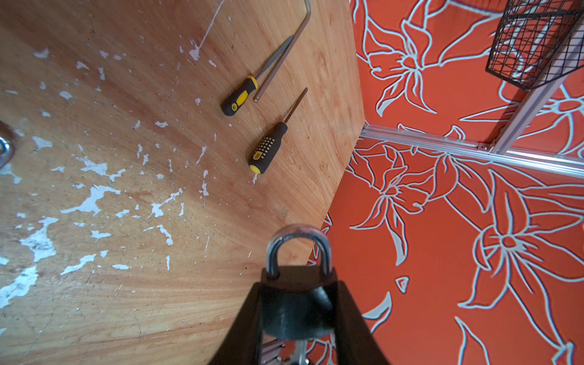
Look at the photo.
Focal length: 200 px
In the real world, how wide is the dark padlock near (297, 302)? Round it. 3 cm
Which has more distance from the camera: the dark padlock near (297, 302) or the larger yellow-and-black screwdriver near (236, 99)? the larger yellow-and-black screwdriver
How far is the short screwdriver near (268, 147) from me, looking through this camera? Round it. 31 cm
